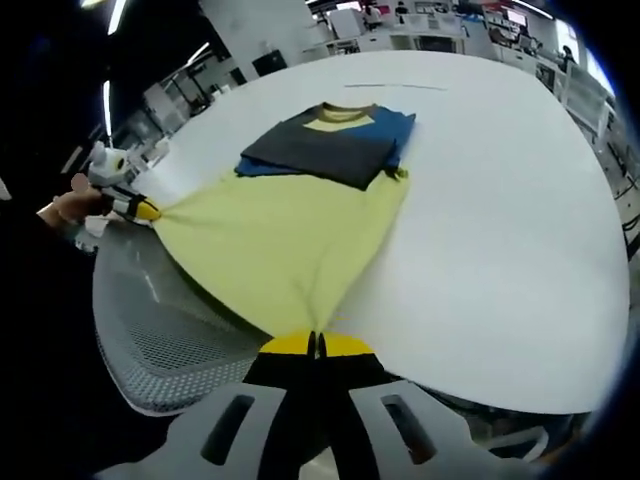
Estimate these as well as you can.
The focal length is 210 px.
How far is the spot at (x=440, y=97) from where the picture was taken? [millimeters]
330 millimeters.

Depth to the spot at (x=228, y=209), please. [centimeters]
27.8 centimeters.

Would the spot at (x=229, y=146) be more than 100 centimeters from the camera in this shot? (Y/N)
N.

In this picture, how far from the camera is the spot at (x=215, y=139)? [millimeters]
627 millimeters.

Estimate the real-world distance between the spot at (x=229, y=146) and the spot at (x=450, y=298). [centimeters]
60.4 centimeters.

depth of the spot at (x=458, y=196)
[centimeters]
20.5 centimeters.

